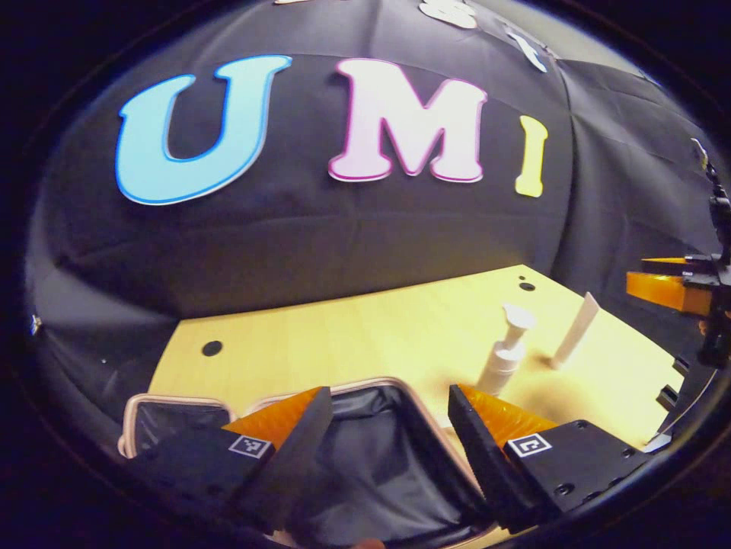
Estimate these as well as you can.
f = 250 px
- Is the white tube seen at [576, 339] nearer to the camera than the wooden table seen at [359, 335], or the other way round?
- the white tube
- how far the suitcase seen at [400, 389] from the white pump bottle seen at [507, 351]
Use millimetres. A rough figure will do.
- 156 mm
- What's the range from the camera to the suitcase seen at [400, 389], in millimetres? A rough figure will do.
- 305 mm
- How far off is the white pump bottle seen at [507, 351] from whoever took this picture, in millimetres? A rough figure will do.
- 264 mm
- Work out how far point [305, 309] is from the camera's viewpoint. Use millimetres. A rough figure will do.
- 575 mm
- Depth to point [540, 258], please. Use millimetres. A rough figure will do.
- 746 mm
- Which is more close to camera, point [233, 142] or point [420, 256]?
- point [233, 142]
